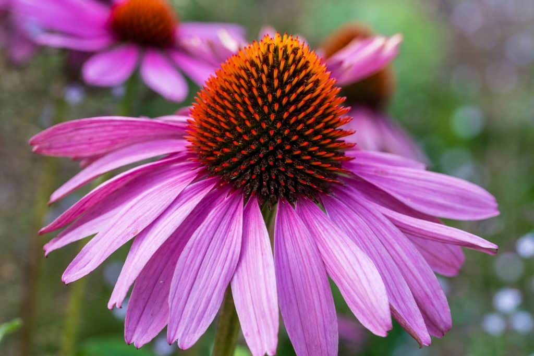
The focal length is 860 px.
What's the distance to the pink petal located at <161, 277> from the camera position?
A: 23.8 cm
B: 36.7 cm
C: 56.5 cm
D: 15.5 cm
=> D: 15.5 cm
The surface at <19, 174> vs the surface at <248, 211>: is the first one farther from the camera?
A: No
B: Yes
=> B: Yes
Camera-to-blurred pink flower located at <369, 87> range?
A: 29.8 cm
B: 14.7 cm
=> A: 29.8 cm
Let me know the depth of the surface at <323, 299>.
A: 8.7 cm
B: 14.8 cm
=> B: 14.8 cm
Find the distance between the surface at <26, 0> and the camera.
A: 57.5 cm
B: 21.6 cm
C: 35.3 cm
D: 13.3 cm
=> B: 21.6 cm
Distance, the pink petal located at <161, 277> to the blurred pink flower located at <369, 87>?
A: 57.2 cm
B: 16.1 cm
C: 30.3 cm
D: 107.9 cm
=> B: 16.1 cm
